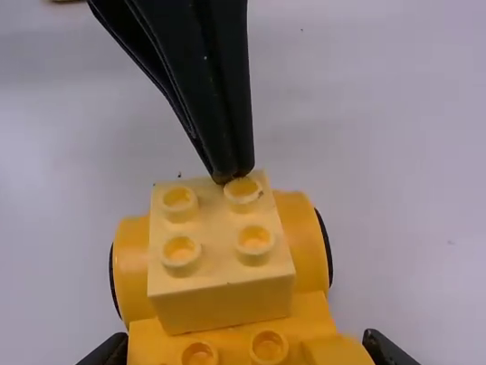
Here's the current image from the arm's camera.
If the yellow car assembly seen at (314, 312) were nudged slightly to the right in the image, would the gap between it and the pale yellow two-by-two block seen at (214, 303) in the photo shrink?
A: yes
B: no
B
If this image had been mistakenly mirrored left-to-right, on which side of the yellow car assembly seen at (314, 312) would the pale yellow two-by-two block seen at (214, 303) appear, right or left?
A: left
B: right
B
